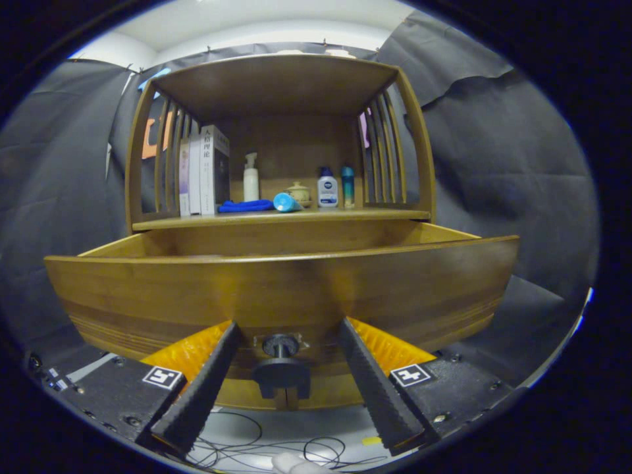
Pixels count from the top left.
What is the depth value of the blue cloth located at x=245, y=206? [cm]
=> Close to 51.0 cm.
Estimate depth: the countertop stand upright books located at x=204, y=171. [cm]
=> About 46.0 cm.
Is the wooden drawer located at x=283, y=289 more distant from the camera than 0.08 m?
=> yes
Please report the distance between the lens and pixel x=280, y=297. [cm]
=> The depth is 13.1 cm.
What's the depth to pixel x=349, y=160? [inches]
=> About 26.3 in.
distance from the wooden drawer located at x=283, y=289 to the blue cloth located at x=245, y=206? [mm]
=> About 429 mm apart.
